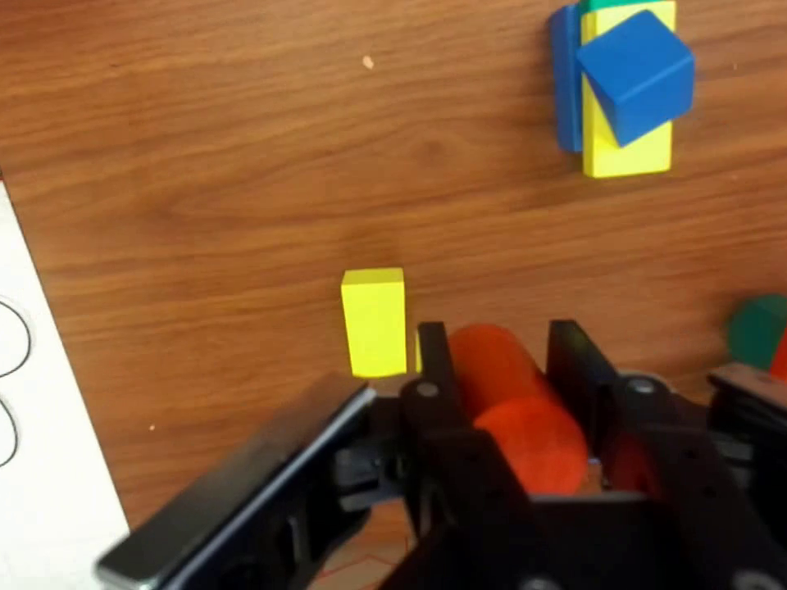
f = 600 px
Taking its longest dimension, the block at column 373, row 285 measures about 2.3 inches.
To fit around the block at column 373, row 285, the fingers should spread 1.1 inches.
